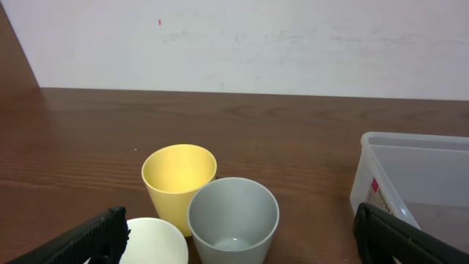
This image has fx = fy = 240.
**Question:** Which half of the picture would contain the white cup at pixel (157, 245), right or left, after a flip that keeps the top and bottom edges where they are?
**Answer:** right

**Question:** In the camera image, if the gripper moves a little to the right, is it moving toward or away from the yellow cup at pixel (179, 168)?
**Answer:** away from

